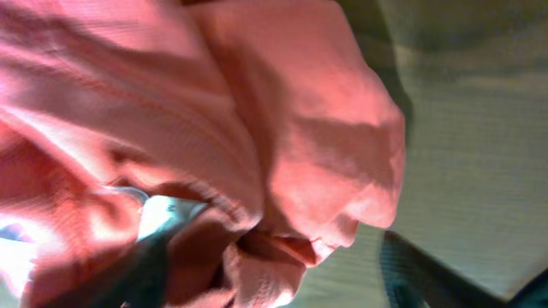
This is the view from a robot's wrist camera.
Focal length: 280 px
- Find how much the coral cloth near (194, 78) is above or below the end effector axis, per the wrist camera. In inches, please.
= up by 2.0
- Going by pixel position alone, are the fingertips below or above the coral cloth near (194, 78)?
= below
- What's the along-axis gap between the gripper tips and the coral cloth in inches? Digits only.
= 1.7
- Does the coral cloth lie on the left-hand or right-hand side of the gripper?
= left
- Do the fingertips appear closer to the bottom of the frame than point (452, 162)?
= yes
